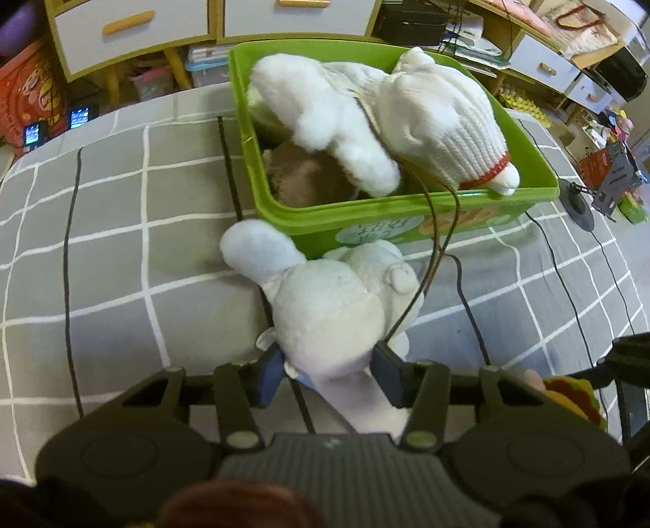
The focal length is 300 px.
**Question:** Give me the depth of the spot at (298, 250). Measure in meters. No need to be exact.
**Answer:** 0.17 m

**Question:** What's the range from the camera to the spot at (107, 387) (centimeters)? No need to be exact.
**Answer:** 14 cm

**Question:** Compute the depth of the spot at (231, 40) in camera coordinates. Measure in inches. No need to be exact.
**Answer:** 21 in

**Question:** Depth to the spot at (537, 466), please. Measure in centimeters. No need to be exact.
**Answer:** 4 cm

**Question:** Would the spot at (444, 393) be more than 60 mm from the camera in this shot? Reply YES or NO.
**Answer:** YES

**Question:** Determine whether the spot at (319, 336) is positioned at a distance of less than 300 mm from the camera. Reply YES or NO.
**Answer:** YES

